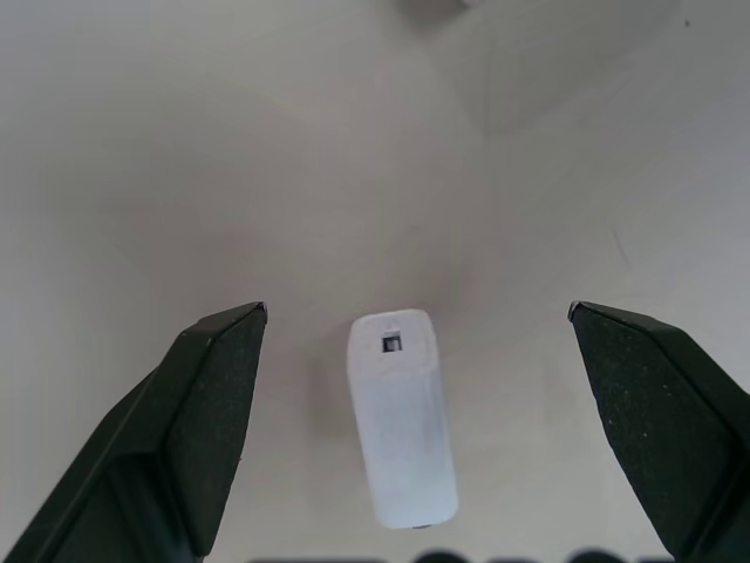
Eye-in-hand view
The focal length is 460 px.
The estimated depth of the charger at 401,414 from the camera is 11 cm.
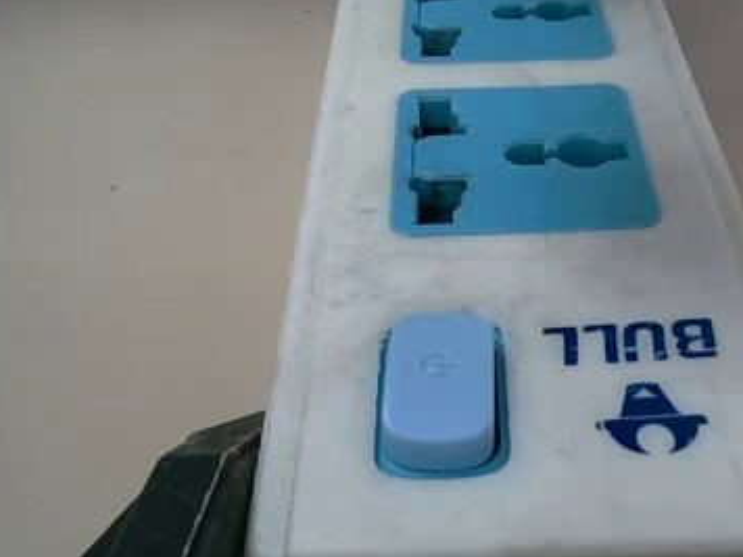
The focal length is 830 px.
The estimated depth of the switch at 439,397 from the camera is 8 cm.
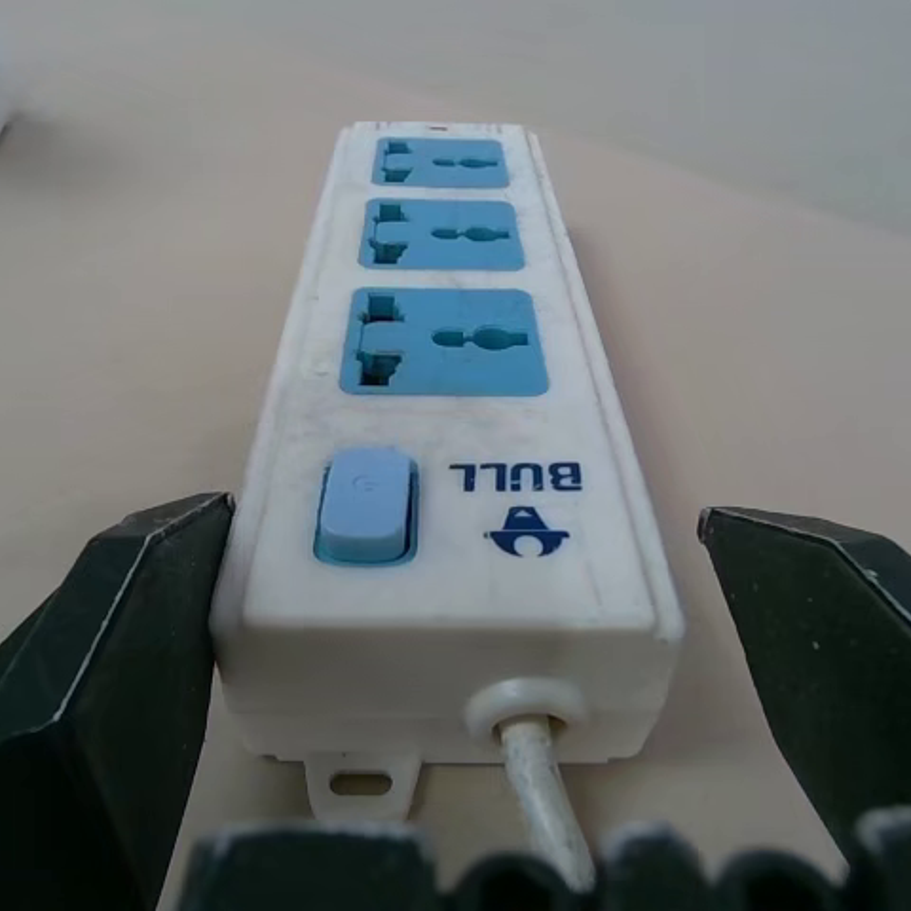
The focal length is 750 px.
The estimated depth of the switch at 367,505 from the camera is 9 cm.
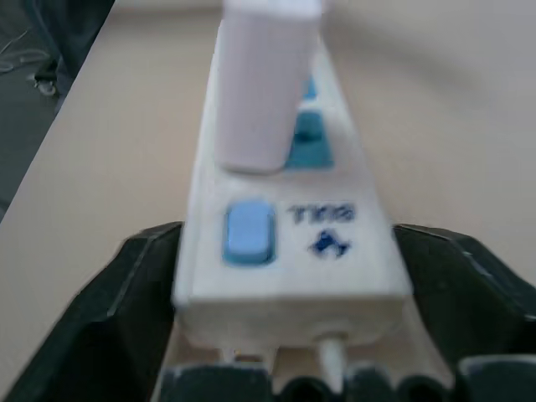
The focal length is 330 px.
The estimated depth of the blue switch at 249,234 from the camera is 8 cm.
